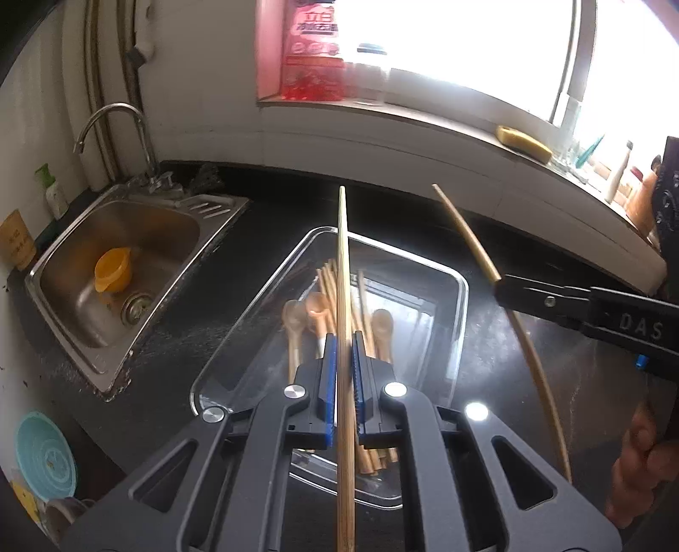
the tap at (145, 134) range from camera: 17.1 in.
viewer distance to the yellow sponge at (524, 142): 12.0 in.
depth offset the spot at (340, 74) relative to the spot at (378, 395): 9.9 in.
